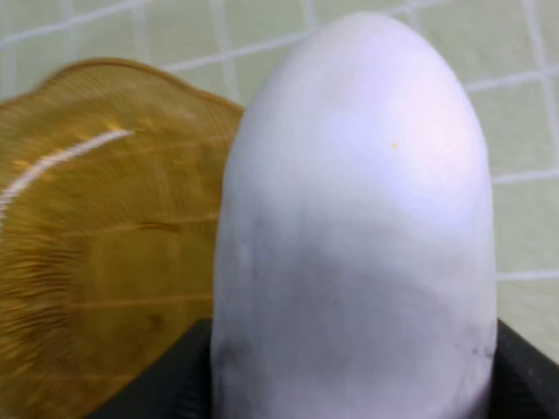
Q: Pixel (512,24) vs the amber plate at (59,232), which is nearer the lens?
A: Pixel (512,24)
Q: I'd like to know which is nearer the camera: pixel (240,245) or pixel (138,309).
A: Pixel (240,245)
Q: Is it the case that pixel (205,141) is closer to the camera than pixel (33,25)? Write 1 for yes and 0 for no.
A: 1
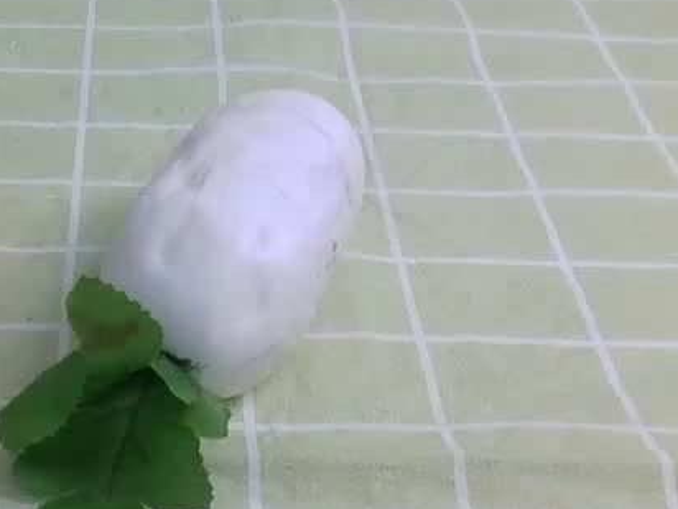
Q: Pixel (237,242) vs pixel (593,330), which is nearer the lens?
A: Pixel (237,242)
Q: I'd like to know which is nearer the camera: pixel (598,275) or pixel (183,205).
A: Pixel (183,205)
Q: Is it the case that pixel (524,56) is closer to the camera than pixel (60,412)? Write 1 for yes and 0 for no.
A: 0
